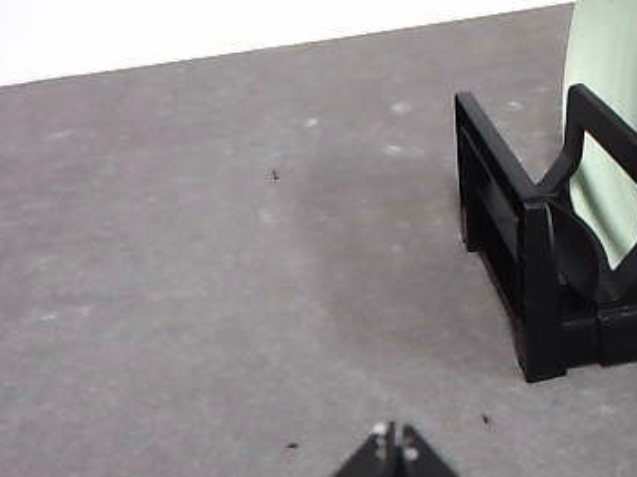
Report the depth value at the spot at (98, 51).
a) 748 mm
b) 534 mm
a
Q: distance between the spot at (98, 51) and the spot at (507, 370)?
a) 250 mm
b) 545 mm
b
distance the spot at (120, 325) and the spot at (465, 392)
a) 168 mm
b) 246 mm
a
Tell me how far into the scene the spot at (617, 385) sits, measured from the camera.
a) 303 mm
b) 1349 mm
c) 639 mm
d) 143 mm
a
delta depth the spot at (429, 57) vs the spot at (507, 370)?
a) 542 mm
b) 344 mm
b
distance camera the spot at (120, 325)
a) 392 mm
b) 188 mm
a
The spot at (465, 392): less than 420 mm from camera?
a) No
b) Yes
b
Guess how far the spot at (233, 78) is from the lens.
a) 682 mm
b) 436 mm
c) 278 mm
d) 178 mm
a
